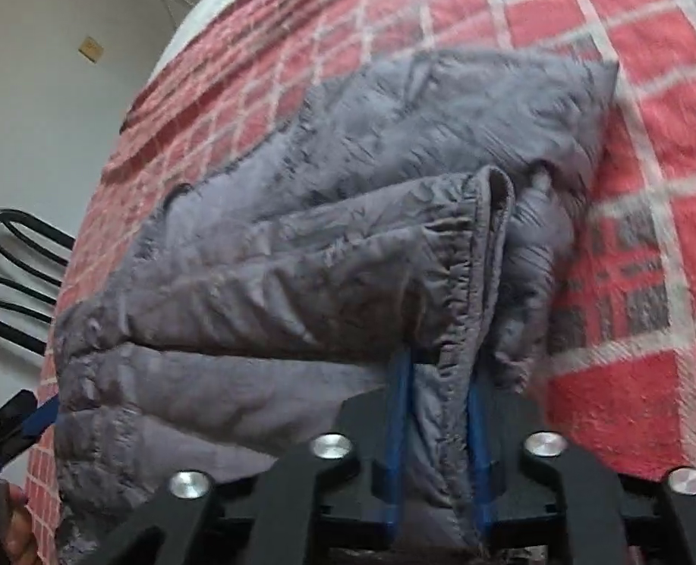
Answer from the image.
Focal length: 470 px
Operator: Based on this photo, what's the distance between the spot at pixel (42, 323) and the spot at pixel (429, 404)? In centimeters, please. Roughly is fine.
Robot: About 130 centimeters apart.
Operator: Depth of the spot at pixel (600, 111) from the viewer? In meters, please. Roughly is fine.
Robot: Roughly 0.14 meters.
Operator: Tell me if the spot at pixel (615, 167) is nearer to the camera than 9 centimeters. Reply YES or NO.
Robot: NO
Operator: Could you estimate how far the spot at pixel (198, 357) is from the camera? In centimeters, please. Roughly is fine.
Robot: Looks like 19 centimeters.
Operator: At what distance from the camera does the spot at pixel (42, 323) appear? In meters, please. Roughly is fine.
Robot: Close to 1.07 meters.
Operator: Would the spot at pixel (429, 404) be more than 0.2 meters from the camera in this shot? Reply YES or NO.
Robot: NO
